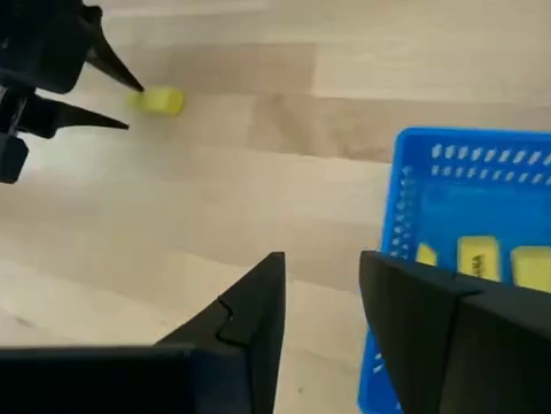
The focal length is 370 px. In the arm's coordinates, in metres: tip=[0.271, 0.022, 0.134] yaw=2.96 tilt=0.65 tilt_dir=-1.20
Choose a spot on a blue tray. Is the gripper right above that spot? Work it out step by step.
Blue tray: pixel (537, 189)
Spot straight below the gripper: (392, 272)
Gap right in the picture: about 0.088 m
Gap up in the picture: about 0.049 m
Picture right, in the arm's axes = (cos(yaw), sin(yaw)) = (cos(2.96), sin(2.96)) = (-0.984, 0.181)
Picture up, in the arm's axes = (-sin(yaw), cos(yaw)) = (-0.181, -0.984)
Move = gap right * picture right + gap up * picture up = 0.088 * (-0.984, 0.181) + 0.049 * (-0.181, -0.984) = (-0.095, -0.032) m
Target = tip + move = (0.271, 0.022) + (-0.095, -0.032) = (0.176, -0.010) m
Distance to move = sqrt((-0.095)^2 + (-0.032)^2) = 0.100 m
Lined up (within 0.02 m)? 0.100 >= 0.02, so no
